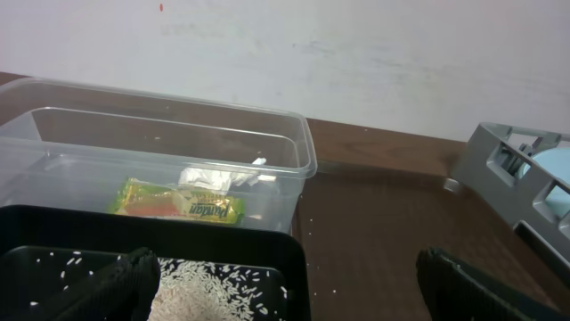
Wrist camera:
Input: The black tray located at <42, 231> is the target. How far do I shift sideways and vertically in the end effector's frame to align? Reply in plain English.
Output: The in-plane displacement from the gripper axis to the black tray located at <42, 231> amounts to 217 mm left and 96 mm down.
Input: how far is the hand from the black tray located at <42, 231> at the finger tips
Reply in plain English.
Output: Straight-line range from the fingertips to the black tray located at <42, 231>: 271 mm.
